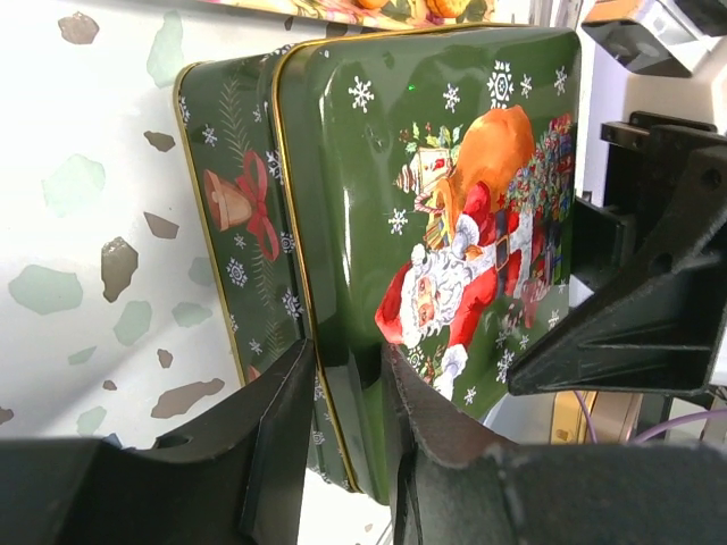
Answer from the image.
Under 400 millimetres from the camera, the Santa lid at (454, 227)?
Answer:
yes
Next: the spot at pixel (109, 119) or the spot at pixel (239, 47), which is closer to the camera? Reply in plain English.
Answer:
Of the spot at pixel (239, 47) and the spot at pixel (109, 119), the one nearer the lens is the spot at pixel (109, 119).
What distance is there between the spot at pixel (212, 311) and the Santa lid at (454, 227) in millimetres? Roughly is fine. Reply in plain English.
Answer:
The estimated distance from the Santa lid at (454, 227) to the spot at pixel (212, 311) is 96 millimetres.
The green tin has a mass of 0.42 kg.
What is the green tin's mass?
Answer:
0.42 kg
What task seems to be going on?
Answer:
Gripping or opening a Christmas tin
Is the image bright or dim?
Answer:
Bright
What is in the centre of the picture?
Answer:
A green Christmas tin
